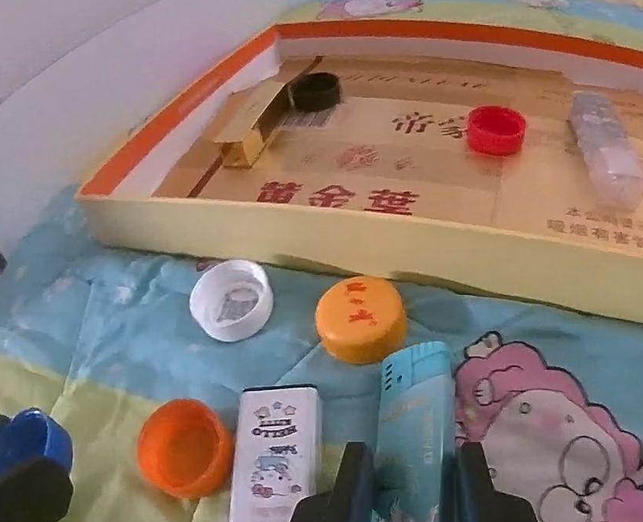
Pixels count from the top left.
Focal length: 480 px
Question: Between the surface at (214, 157) and the shallow orange-rimmed box at (426, 274), which is nearer the lens? Tell me briefly.
Answer: The shallow orange-rimmed box at (426, 274), by the look of it.

Question: Between the orange cap at (186, 445) and the blue cap at (34, 440), which is nearer the lens? Tell me briefly.
Answer: The blue cap, by the look of it.

Question: Between the yellow-orange cap at (361, 316) and the teal lighter at (415, 491), which is nearer the lens? Tell me briefly.
Answer: The teal lighter, by the look of it.

Question: Between the surface at (19, 165) and the white cap at (232, 297), which is nearer the lens? Tell me briefly.
Answer: The white cap at (232, 297), by the look of it.

Question: Between the red cap at (495, 129) and the white patterned case at (274, 461), which is nearer the lens? Tell me briefly.
Answer: The white patterned case, by the look of it.

Question: Between the surface at (164, 502) and the surface at (93, 428), which is nearer the lens? Tell me briefly.
Answer: The surface at (164, 502), by the look of it.

Question: which is nearer, the surface at (99, 220) or the surface at (256, 223)
Tell me briefly.
Answer: That's the surface at (256, 223).

